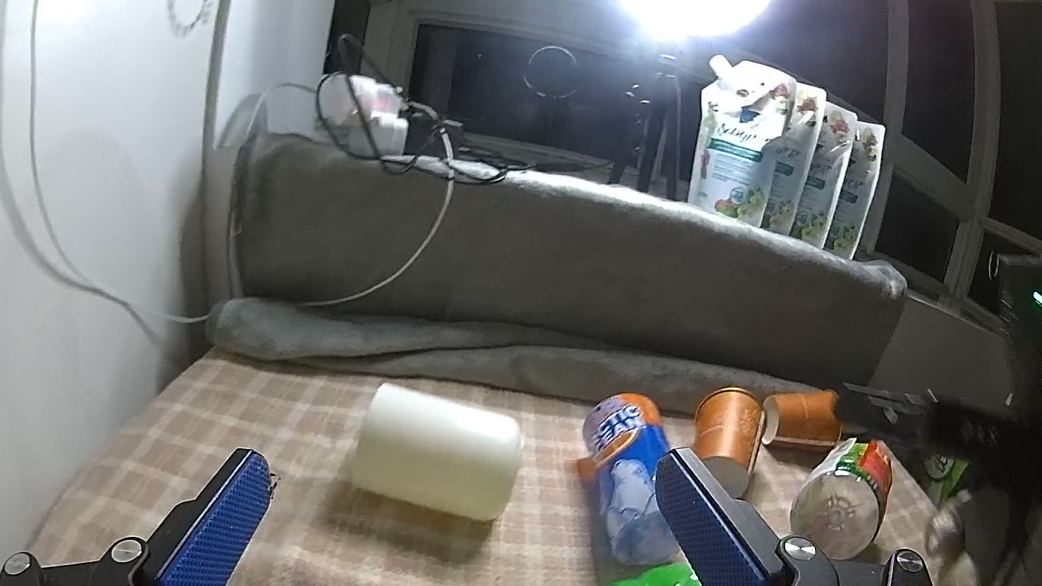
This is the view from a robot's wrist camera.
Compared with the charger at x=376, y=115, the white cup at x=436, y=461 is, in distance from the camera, closer.
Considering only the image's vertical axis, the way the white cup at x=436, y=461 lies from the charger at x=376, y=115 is down.
